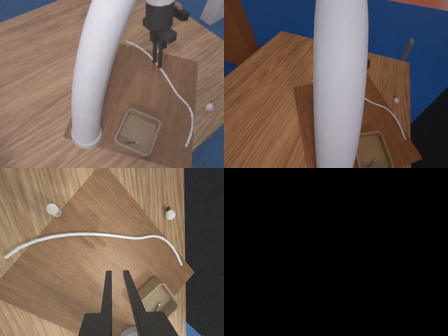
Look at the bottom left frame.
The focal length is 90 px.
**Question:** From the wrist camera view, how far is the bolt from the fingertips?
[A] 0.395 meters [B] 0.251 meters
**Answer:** B

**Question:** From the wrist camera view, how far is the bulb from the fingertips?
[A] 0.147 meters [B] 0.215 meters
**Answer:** B

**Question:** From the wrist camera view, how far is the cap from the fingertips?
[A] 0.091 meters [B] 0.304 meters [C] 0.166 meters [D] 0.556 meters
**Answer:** C

